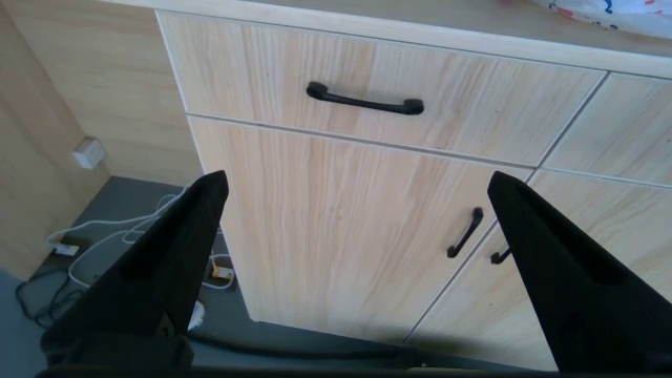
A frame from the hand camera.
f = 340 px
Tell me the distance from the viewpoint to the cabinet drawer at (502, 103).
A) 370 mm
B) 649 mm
A) 370 mm
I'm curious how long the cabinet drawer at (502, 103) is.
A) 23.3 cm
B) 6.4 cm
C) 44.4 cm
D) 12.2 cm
C) 44.4 cm
